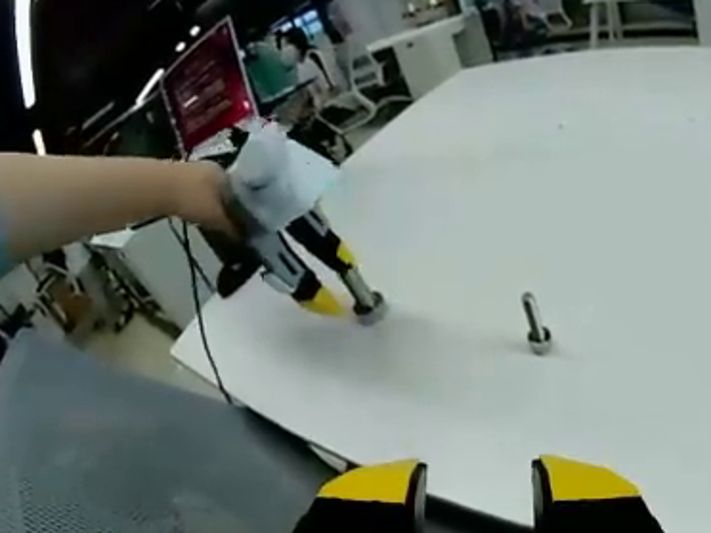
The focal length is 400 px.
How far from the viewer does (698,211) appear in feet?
1.016

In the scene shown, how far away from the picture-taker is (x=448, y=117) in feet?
2.827

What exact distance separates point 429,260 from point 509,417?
235 millimetres

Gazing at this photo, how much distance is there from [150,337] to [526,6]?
16.384ft

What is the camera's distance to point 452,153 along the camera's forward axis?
2.256ft

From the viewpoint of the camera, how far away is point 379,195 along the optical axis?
0.680 m

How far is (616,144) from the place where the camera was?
0.477 metres

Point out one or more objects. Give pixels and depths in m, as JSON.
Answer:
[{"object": "stud", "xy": [536, 323], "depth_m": 0.288}]

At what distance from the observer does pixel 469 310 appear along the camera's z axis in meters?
0.377

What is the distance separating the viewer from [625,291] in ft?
0.968

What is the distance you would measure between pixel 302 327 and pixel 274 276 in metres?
0.140

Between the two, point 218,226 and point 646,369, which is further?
point 218,226

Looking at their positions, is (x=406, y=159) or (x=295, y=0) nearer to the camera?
(x=406, y=159)

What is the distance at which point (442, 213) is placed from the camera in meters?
0.540

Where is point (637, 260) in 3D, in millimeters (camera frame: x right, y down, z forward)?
(261, -8, 312)

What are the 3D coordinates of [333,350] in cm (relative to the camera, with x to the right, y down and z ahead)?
(-2.6, 9.0, 43.2)

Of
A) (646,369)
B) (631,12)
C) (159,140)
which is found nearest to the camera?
(646,369)

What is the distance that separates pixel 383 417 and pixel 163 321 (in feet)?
11.250
